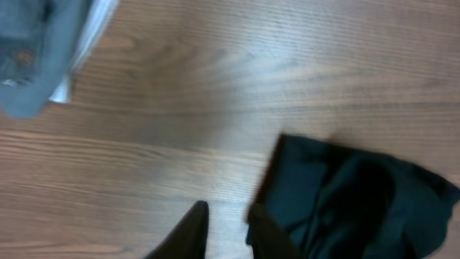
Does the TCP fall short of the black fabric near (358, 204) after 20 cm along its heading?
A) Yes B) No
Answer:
B
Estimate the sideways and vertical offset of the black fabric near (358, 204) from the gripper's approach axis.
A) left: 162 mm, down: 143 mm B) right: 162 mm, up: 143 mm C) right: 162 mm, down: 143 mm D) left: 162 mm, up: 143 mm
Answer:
C
